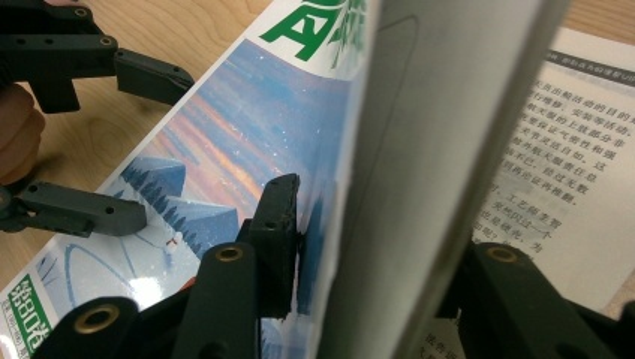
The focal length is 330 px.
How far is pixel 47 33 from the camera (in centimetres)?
16.9

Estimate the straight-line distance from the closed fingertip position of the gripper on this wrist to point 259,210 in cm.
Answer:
3.6

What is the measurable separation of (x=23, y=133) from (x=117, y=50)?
7.1 centimetres

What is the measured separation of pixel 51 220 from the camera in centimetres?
13.9

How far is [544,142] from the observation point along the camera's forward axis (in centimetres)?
12.3

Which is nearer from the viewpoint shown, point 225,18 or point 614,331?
point 614,331

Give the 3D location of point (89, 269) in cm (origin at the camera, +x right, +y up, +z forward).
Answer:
(-11.7, -4.7, 16.6)

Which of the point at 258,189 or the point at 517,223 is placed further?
the point at 258,189

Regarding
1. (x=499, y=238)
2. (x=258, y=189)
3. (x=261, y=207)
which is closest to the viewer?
(x=261, y=207)

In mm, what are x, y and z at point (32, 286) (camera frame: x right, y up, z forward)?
(-153, -58, 174)

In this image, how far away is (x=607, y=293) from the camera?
0.335ft

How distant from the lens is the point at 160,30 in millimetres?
224

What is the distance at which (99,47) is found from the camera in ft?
0.55

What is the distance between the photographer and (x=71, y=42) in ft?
0.53

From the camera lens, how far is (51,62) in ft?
0.52

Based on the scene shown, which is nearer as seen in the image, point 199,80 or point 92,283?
point 92,283

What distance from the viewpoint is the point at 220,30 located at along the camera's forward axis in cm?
20.5

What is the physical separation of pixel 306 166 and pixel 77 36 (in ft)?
0.45

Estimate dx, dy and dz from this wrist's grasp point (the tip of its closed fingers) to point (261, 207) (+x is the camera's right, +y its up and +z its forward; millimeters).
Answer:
(-24, -1, -25)

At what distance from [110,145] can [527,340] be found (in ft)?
0.73

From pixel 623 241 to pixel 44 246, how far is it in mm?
269

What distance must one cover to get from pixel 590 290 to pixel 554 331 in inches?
2.97

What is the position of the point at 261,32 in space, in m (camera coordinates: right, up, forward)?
(-0.033, 0.087, 0.192)

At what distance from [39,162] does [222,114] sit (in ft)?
0.46

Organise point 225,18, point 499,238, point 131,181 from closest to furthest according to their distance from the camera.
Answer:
point 499,238, point 131,181, point 225,18

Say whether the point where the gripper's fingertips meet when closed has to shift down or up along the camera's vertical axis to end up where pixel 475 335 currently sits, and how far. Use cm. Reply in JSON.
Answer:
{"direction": "down", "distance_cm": 2.5}

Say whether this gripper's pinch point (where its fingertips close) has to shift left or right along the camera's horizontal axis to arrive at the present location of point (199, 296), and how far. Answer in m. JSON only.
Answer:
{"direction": "left", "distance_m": 0.030}
